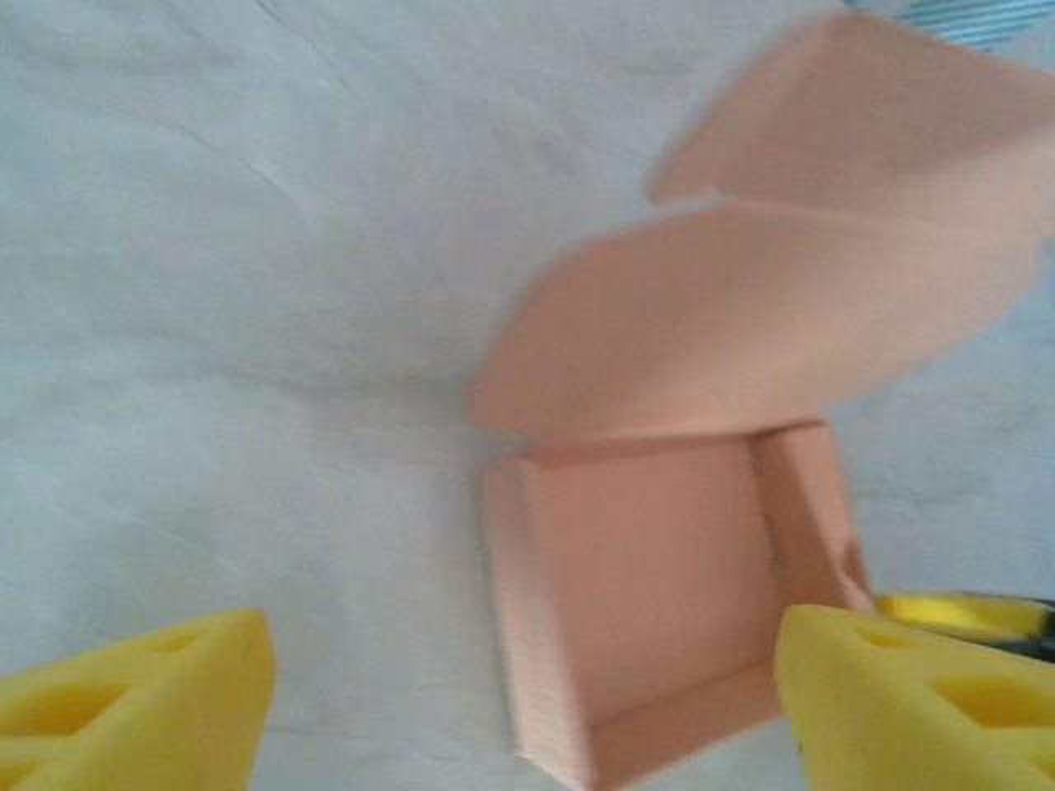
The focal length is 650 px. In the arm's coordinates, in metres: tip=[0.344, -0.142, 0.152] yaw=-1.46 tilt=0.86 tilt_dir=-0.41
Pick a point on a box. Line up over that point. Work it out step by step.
Box: pixel (668, 510)
Going straight down, the gripper lands at: (308, 605)
Offset right in the picture ~ 0.148 m
Offset up in the picture ~ 0.036 m
Picture right, in the arm's axes = (cos(yaw), sin(yaw)) = (cos(-1.46), sin(-1.46)) = (0.111, -0.994)
Picture up, in the arm's axes = (-sin(yaw), cos(yaw)) = (0.994, 0.111)
Move = offset right * picture right + offset up * picture up = 0.148 * (0.111, -0.994) + 0.036 * (0.994, 0.111) = (0.052, -0.143) m
New position = tip + move = (0.344, -0.142) + (0.052, -0.143) = (0.396, -0.285) m
Length of the move = sqrt(0.052**2 + (-0.143)**2) = 0.152 m
Lined up before moving (within 0.02 m)? 0.152 >= 0.02, so no
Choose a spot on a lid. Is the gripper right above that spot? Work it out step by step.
Lid: pixel (745, 313)
Going straight down, the gripper lands at: (308, 605)
Offset right in the picture ~ 0.086 m
Offset up in the picture ~ 0.078 m
Picture right, in the arm's axes = (cos(yaw), sin(yaw)) = (cos(-1.46), sin(-1.46)) = (0.111, -0.994)
Picture up, in the arm's axes = (-sin(yaw), cos(yaw)) = (0.994, 0.111)
Move = offset right * picture right + offset up * picture up = 0.086 * (0.111, -0.994) + 0.078 * (0.994, 0.111) = (0.087, -0.077) m
New position = tip + move = (0.344, -0.142) + (0.087, -0.077) = (0.431, -0.219) m
Length of the move = sqrt(0.087**2 + (-0.077)**2) = 0.116 m
Lined up (within 0.02 m)? 0.116 >= 0.02, so no
